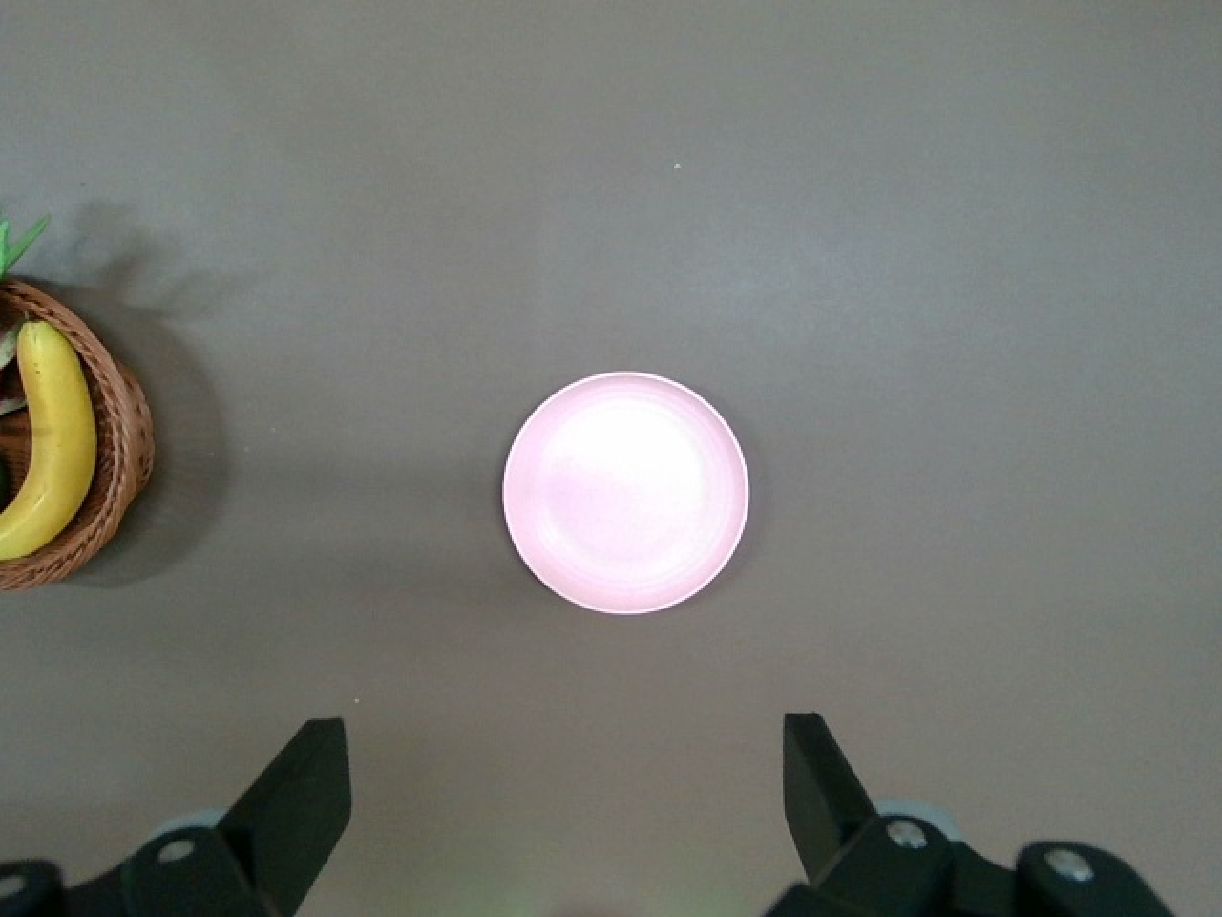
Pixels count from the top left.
- Can you estimate how wide the pink plate at pixel 629,493 actually is? Roughly is fine.
- Roughly 20 centimeters
